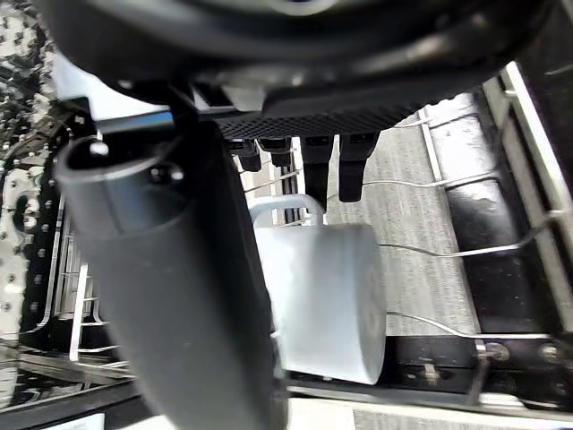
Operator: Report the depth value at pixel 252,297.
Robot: about 0.063m
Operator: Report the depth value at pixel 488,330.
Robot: about 0.168m
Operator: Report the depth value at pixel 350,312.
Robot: about 0.114m
